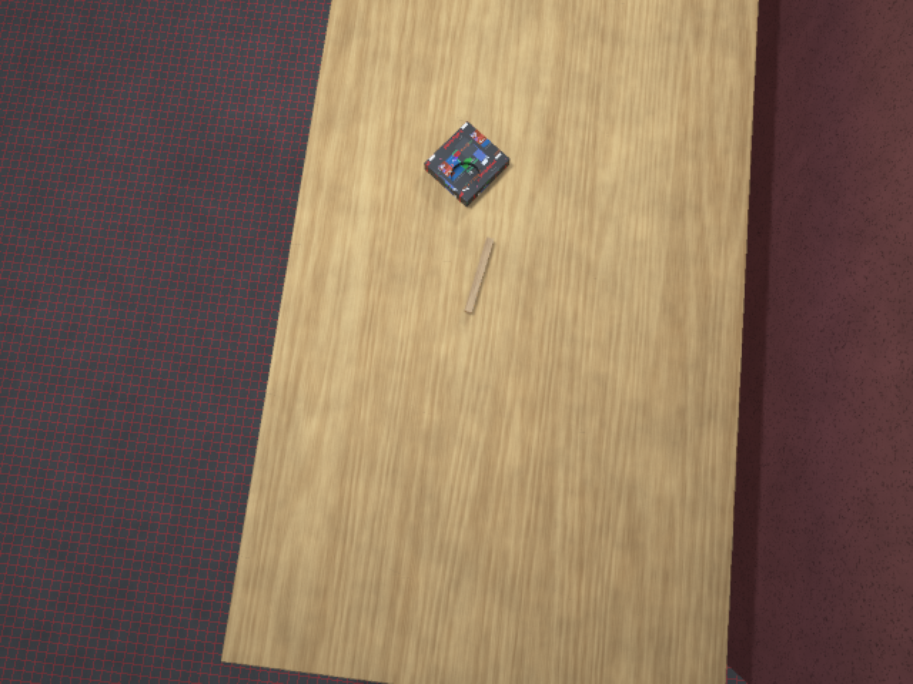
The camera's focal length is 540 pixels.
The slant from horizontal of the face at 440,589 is 0 degrees.
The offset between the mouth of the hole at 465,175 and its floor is 1 centimetre.
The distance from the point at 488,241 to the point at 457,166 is 11 centimetres.
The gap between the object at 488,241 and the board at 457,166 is 5 centimetres.
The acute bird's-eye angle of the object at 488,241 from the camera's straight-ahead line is 20 degrees.
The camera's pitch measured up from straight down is 8 degrees.
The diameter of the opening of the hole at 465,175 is 4 centimetres.
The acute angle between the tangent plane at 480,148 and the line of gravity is 90 degrees.
